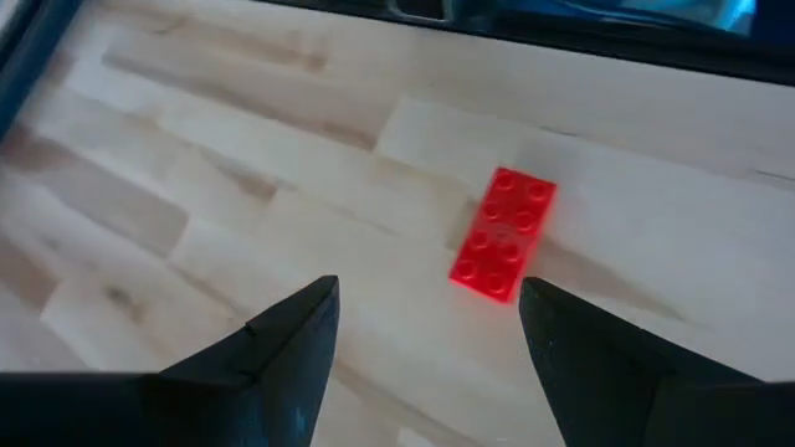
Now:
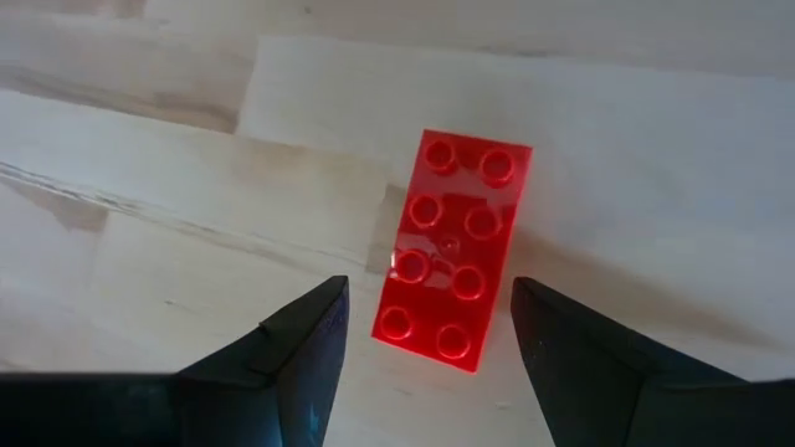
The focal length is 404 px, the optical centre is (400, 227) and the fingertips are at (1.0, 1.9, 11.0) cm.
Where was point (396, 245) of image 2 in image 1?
[470, 228]
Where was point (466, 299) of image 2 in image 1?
[509, 260]
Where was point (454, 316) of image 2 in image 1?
[499, 269]
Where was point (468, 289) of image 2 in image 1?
[511, 255]
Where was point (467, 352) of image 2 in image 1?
[503, 290]
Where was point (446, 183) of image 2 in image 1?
[505, 197]
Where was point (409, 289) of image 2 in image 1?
[476, 252]
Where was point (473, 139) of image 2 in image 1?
[525, 175]
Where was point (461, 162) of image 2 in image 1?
[516, 187]
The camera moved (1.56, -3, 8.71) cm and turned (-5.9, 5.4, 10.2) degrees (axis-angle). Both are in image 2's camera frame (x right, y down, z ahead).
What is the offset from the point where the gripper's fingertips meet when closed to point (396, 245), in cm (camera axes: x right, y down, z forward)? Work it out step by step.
Same point in image 1: (470, 228)
Lens distortion: small
Corrected for the turn = (470, 228) rotated by (5.9, -5.4, -10.2) degrees = (427, 178)
Parallax in y = 178 - 245 = -67 px
Pixels from centre = 178 - 227 = -49 px
Depth = (focal length · move down - pixels from centre · move ahead) / parallax = (404 · (-3) - (-49) · 8.71) / (-67) = (-1212 - (-426.79)) / (-67) = -785.21 / (-67) = 11.7 cm
Right of the camera = (x - centre x) · depth / focal length = (396 - 400) · 11.7 / 404 = -0.1 cm
Down from the camera = (y - centre y) · depth / focal length = (245 - 227) · 11.7 / 404 = 0.5 cm
From the fingertips = (right, down, depth) - fingertips = (-0.1, 0.5, 11.7) - (1.0, 1.9, 11.0) = (-1.1, -1.4, 0.7) cm
Between the fingers? maybe
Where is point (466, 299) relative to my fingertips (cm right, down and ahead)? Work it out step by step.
Same point in image 1: (509, 260)
Lens distortion: small
Corrected for the turn = (509, 260) rotated by (5.9, -5.4, -10.2) degrees = (469, 202)
Parallax in y = 202 - 299 = -97 px
Pixels from centre = 202 - 227 = -25 px
Depth = (focal length · move down - pixels from centre · move ahead) / parallax = (404 · (-3) - (-25) · 8.71) / (-97) = (-1212 - (-217.75)) / (-97) = -994.25 / (-97) = 10.2 cm
Right of the camera = (x - centre x) · depth / focal length = (466 - 400) · 10.2 / 404 = 1.7 cm
Down from the camera = (y - centre y) · depth / focal length = (299 - 227) · 10.2 / 404 = 1.8 cm
From the fingertips = (right, down, depth) - fingertips = (1.7, 1.8, 10.2) - (1.0, 1.9, 11.0) = (0.7, -0.1, -0.8) cm
Between the fingers? yes
